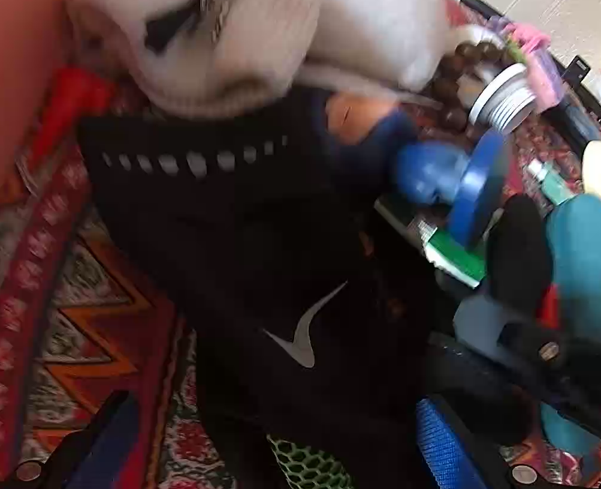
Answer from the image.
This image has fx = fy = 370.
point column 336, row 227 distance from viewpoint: 14.8 centimetres
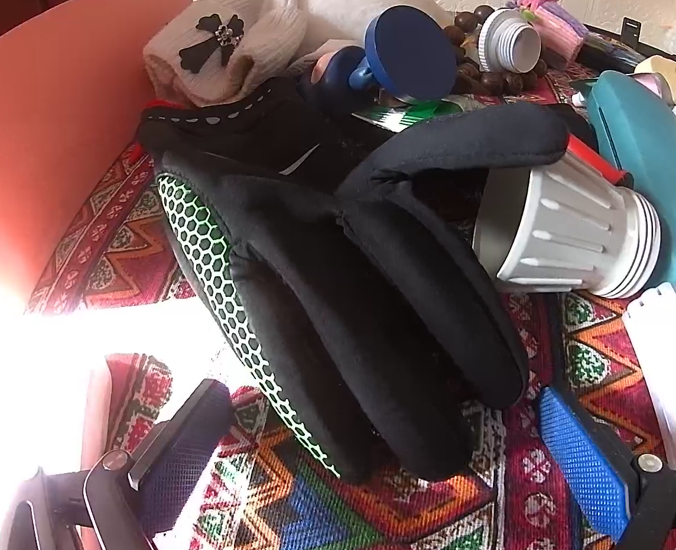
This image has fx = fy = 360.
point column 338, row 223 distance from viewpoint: 11.3 centimetres
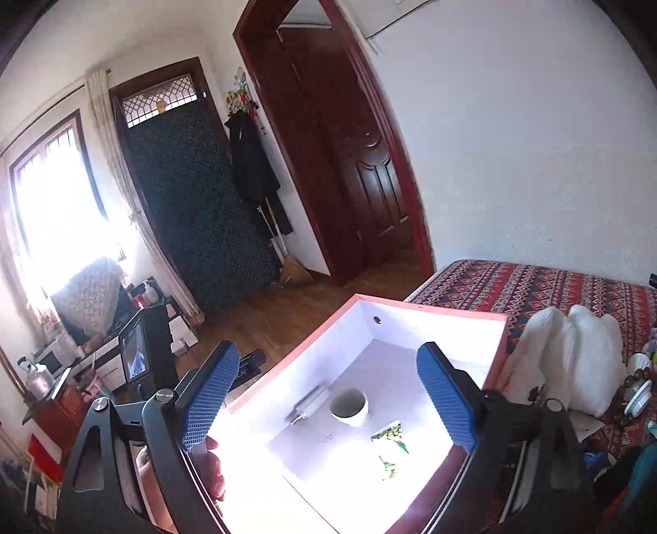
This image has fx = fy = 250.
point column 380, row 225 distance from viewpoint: 187.3 centimetres
